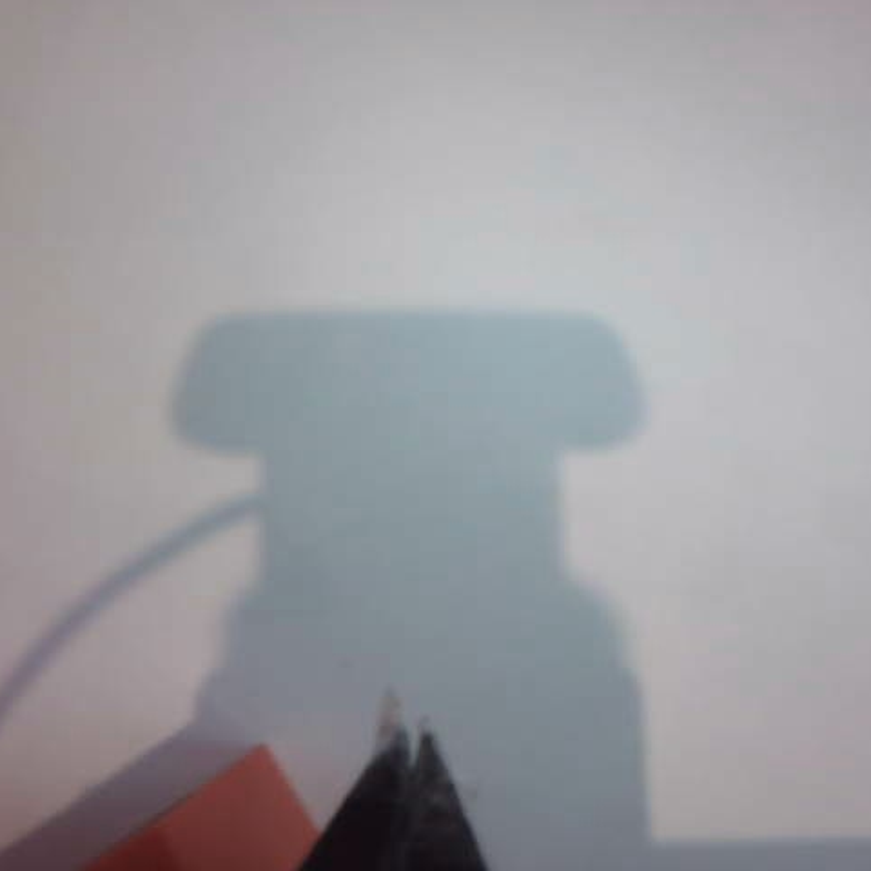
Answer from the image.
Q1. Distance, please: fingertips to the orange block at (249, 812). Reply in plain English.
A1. The distance from the fingertips to the orange block at (249, 812) is 5.1 centimetres.

